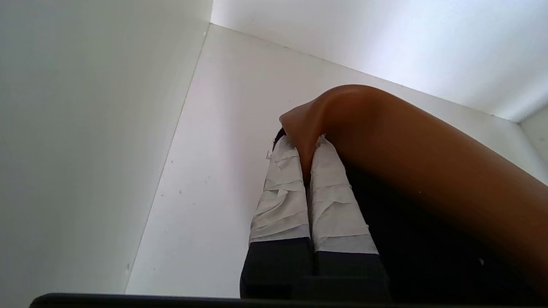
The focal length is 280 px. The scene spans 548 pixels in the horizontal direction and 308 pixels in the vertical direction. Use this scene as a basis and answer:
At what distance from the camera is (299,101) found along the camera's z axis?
1.569 ft

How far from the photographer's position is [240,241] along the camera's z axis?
0.310 metres
